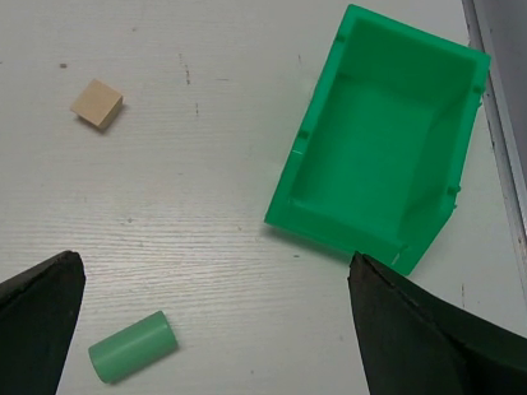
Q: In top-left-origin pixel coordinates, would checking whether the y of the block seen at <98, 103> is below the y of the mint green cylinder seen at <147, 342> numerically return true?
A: yes
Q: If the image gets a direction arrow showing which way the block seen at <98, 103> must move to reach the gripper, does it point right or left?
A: right
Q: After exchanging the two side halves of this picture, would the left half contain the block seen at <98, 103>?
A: no
